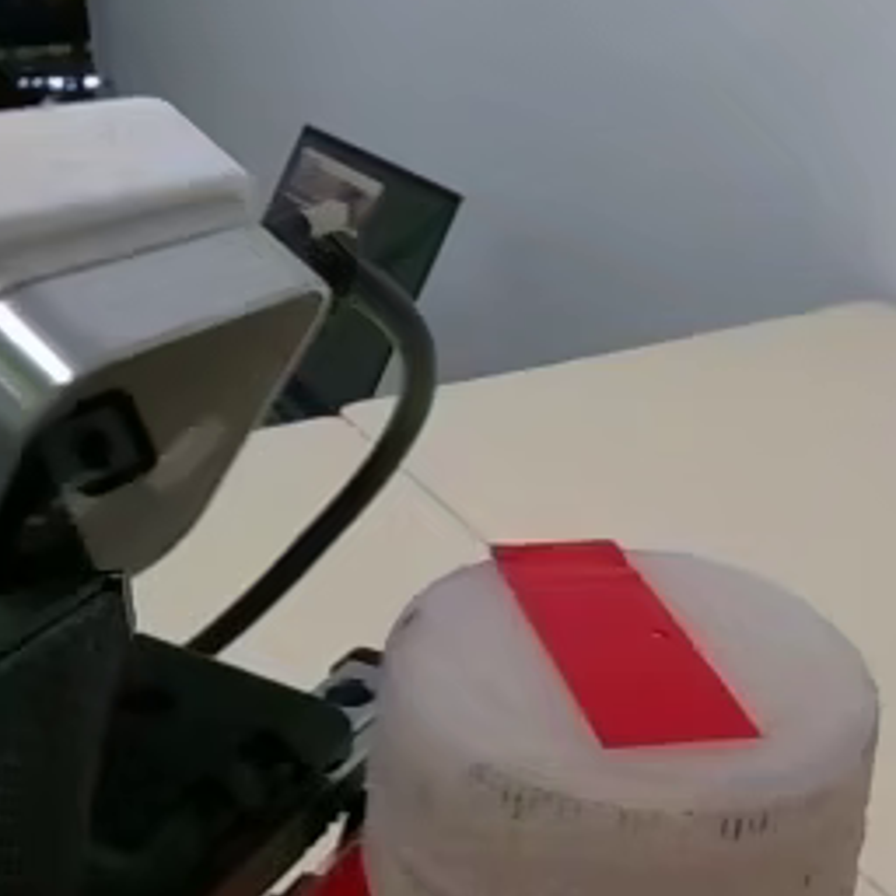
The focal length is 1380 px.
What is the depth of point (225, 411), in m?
0.133
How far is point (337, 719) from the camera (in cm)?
14.6
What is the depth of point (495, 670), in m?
0.099
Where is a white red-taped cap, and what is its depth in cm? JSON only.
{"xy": [645, 894], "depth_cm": 8.8}
